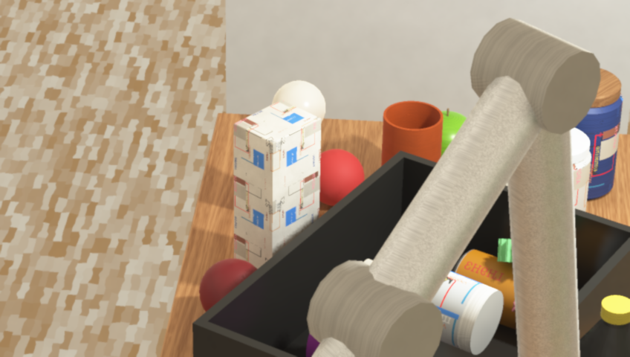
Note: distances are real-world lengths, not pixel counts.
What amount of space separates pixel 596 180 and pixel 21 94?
212.7 cm

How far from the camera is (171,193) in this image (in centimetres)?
397.9

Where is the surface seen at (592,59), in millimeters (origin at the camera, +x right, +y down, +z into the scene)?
(209, -90, 1539)

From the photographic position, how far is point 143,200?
3954mm

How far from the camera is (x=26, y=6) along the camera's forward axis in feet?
15.282

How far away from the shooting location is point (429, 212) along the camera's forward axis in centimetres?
149.4

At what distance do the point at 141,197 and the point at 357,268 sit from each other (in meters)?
2.500

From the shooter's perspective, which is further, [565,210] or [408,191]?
[408,191]

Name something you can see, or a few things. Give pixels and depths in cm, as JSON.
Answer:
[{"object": "ball", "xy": [338, 175], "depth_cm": 236.6}]

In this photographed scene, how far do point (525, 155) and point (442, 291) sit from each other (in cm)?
46.9

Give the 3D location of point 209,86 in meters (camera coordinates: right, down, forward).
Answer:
(-0.223, -0.195, 4.349)

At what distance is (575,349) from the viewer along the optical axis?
171.5 cm

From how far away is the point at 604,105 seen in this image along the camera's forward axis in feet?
7.749

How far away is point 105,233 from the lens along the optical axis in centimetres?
385.1

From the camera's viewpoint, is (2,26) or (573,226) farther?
(2,26)

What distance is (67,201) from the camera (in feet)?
12.943

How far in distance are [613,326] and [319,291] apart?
527 millimetres

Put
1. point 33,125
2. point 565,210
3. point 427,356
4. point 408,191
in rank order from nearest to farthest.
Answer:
point 427,356 → point 565,210 → point 408,191 → point 33,125
